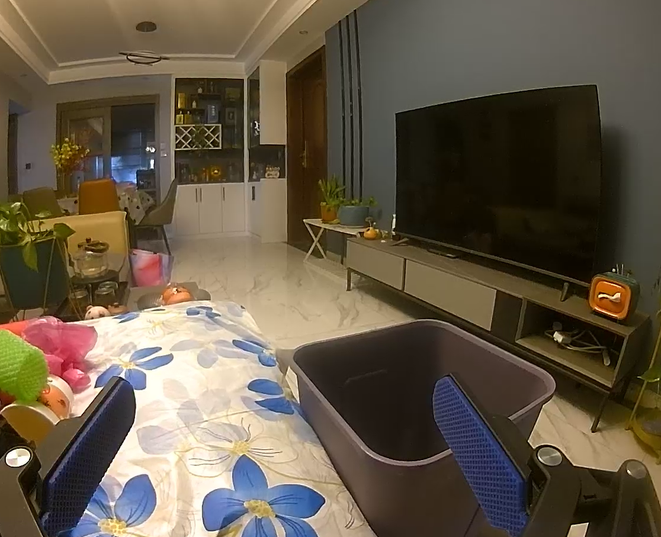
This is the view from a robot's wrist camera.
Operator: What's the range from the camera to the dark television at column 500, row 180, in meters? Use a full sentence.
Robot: The distance between the lens and the dark television at column 500, row 180 is 1.601 meters.
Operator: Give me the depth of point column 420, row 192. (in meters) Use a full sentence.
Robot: The depth of point column 420, row 192 is 2.147 meters.
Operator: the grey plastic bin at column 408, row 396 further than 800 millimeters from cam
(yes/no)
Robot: no
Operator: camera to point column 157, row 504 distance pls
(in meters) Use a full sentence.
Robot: The estimated depth of point column 157, row 504 from the camera is 0.206 meters.
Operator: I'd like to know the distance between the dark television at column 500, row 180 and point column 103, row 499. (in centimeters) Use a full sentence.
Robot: As the crow flies, the dark television at column 500, row 180 to point column 103, row 499 is 182.1 centimeters.
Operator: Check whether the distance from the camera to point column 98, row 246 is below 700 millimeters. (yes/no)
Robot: no
